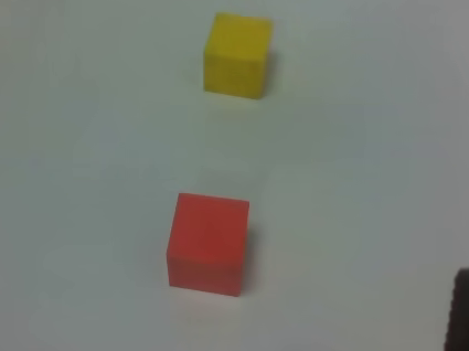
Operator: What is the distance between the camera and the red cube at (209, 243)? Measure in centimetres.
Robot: 35.7 centimetres.
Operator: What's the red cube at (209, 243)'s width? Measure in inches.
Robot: I'd put it at 1.6 inches.
